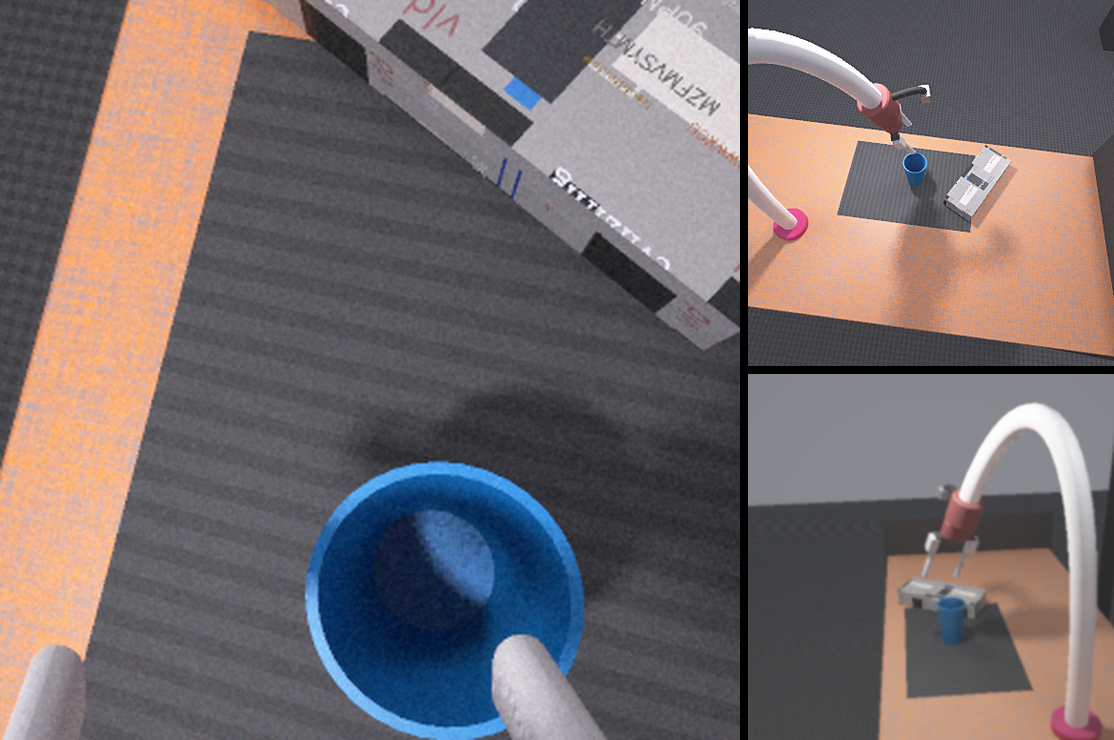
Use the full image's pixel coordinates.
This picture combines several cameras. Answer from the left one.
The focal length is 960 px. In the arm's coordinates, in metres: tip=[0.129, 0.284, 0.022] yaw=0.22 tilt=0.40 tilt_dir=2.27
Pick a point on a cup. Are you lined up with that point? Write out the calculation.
Cup: pixel (438, 593)
Going straight down, the gripper lands at: (333, 614)
Offset right in the image ≈ 0.029 m
Offset up in the image ≈ -0.002 m
Image right, in the arm's axes = (cos(yaw), sin(yaw)) = (cos(0.22), sin(0.22)) = (0.976, 0.218)
Image up, in the arm's axes = (-sin(yaw), cos(yaw)) = (-0.218, 0.976)
Move = offset right × image right + offset up × image up = 0.029 × (0.976, 0.218) + (-0.002) × (-0.218, 0.976) = (0.029, 0.004) m
Target = tip + move = (0.129, 0.284) + (0.029, 0.004) = (0.158, 0.288) m
Length of the move = √(0.029² + 0.004²) = 0.029 m
Lined up (within 0.02 m)? 0.029 ≥ 0.02, so no
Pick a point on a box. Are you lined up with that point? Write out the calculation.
Box: pixel (587, 53)
Going straight down, the gripper lands at: (333, 614)
Offset right in the image ≈ 0.083 m
Offset up in the image ≈ 0.169 m
Image right, in the arm's axes = (cos(yaw), sin(yaw)) = (cos(0.22), sin(0.22)) = (0.976, 0.218)
Image up, in the arm's axes = (-sin(yaw), cos(yaw)) = (-0.218, 0.976)
Move = offset right × image right + offset up × image up = 0.083 × (0.976, 0.218) + 0.169 × (-0.218, 0.976) = (0.044, 0.183) m
Target = tip + move = (0.129, 0.284) + (0.044, 0.183) = (0.173, 0.467) m
Length of the move = √(0.044² + 0.183²) = 0.188 m
Lined up (within 0.02 m)? 0.188 ≥ 0.02, so no
